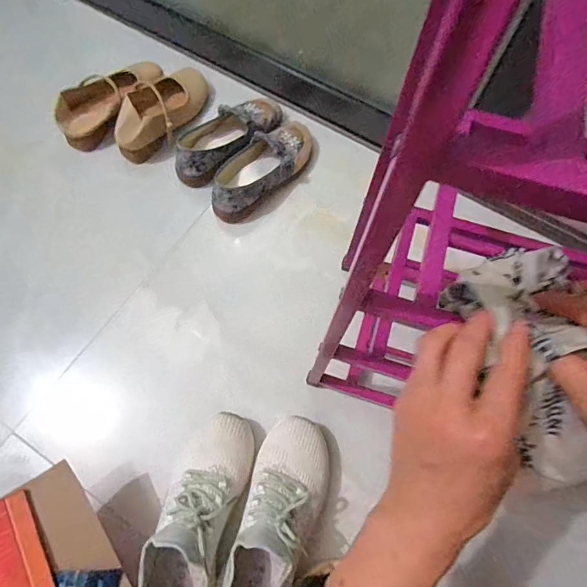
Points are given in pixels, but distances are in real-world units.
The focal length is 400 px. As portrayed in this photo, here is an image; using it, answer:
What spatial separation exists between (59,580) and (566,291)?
53.9 cm

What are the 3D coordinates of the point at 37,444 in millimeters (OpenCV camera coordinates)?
(-381, 225, 597)

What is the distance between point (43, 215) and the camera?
0.743 m

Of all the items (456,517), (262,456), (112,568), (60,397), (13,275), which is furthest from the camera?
(13,275)

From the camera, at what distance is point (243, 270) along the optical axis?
671mm

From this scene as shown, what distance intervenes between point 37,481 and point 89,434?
0.173 m

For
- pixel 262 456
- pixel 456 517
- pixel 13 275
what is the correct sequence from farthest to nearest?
pixel 13 275 → pixel 262 456 → pixel 456 517

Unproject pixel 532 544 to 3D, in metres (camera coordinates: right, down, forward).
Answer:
(0.336, 0.354, 0.564)

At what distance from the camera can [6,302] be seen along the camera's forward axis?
670mm

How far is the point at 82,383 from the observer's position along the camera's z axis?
62.5 centimetres

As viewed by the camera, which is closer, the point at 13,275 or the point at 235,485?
the point at 235,485

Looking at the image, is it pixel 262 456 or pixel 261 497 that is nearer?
pixel 261 497

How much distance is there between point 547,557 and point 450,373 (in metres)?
0.524

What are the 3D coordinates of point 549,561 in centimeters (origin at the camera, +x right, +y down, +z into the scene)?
(35.3, 36.9, 55.2)

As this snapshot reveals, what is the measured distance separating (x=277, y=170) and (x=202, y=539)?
0.562 meters

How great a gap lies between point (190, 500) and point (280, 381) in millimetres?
215

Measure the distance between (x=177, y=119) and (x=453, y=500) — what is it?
79.8cm

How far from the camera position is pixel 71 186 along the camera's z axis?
76.3cm

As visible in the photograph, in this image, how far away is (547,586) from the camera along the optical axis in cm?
54.2

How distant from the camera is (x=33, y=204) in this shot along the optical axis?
0.743 m

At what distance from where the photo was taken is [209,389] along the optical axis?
0.631 meters

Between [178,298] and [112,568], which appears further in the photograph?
[178,298]

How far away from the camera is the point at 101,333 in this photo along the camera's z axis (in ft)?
2.128
